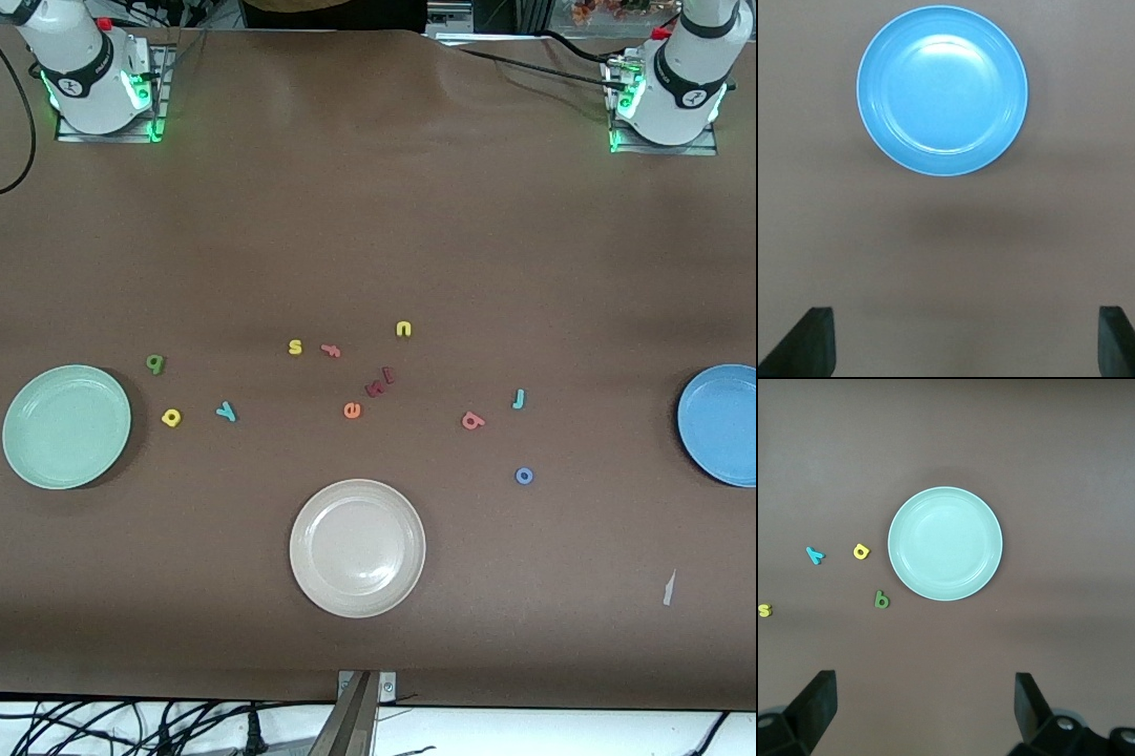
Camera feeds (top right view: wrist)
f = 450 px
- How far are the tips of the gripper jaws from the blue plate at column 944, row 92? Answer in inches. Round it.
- About 16 inches straight-line.
